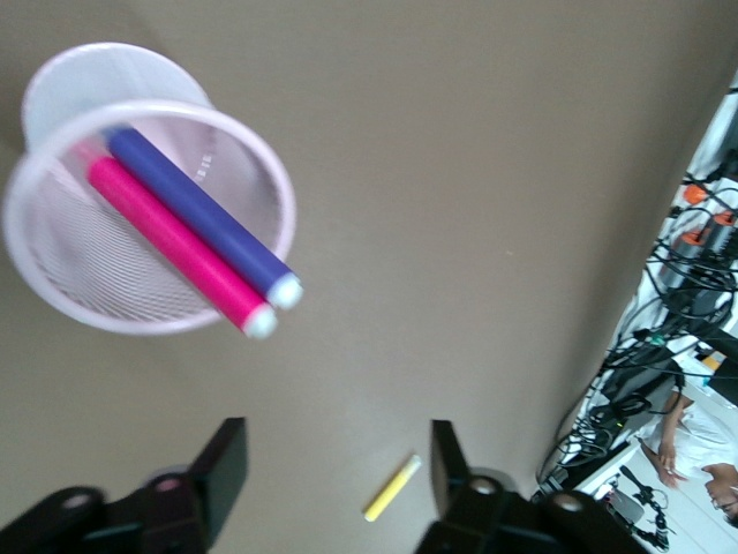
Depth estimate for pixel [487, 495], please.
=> Estimated at 10.8 cm.
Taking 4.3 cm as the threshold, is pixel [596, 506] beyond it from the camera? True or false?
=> True
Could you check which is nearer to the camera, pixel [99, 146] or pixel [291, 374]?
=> Pixel [99, 146] is closer.
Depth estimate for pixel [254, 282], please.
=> Looks like 16.5 cm.
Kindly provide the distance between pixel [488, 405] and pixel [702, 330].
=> About 53.3 cm.
